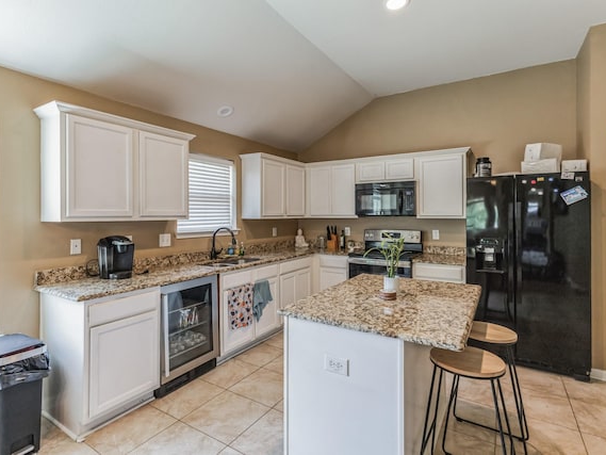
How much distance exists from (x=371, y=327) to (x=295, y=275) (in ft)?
9.06

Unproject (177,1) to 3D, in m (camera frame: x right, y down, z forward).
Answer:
(-0.86, -1.54, 2.33)

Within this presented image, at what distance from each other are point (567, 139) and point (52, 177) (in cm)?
483

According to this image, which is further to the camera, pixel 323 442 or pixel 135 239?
pixel 135 239

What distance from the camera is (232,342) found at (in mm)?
3344

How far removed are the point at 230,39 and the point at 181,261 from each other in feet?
6.99

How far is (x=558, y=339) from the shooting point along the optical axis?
309 cm

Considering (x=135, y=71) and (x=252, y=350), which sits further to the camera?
(x=252, y=350)

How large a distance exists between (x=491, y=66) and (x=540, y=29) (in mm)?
740

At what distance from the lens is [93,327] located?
7.15 ft

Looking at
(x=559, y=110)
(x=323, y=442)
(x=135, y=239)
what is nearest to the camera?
(x=323, y=442)

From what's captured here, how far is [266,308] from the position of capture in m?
3.80

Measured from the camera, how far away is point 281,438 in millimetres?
2212

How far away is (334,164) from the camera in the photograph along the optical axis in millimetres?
4783

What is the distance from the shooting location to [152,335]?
2.56m

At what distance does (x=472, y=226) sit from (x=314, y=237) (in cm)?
246

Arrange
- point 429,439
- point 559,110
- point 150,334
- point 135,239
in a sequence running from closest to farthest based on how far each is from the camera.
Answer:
point 429,439, point 150,334, point 135,239, point 559,110

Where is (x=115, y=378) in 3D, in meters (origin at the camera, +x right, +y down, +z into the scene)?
(-1.29, 1.04, 2.32)

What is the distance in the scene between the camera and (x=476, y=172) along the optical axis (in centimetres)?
375

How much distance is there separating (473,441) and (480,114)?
11.5 ft

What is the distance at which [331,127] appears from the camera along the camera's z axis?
16.9 feet

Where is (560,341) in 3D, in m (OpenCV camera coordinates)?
(2.26, 1.00, 3.08)
